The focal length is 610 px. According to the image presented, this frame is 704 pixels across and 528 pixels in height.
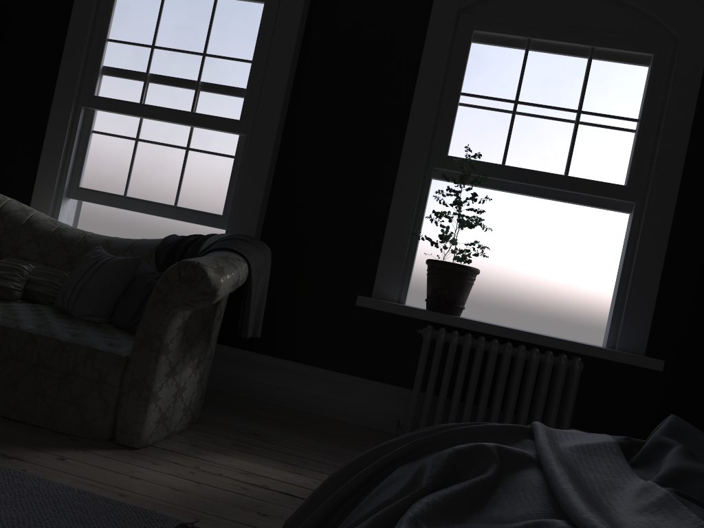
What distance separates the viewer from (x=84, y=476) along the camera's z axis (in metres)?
2.47

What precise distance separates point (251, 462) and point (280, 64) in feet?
9.38

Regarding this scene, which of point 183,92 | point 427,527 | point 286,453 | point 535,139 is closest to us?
point 427,527

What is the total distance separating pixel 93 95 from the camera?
474cm

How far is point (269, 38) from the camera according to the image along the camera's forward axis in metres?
4.53

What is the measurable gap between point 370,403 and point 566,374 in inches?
54.2

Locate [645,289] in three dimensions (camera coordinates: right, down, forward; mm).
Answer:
(1928, 85, 4000)

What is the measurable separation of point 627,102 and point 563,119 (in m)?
0.43

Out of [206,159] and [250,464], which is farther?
[206,159]

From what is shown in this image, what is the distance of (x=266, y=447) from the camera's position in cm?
338

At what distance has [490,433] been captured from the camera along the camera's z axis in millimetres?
1648

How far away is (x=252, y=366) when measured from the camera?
4.53 m

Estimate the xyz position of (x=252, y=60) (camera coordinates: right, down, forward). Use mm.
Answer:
(-741, -1611, 4545)

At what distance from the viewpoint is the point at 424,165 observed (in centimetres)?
427

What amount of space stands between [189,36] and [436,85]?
1.94m

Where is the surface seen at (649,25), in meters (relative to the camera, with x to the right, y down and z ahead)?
(2.01, -1.69, 4.11)

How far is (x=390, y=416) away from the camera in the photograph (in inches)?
171

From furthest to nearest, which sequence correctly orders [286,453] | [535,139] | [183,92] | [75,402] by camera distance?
[183,92], [535,139], [286,453], [75,402]

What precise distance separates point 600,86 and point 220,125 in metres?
2.71

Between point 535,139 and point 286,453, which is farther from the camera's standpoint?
point 535,139

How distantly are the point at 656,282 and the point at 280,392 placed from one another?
2.69 metres

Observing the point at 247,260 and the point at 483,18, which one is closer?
the point at 247,260

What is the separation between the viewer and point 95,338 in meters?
3.08
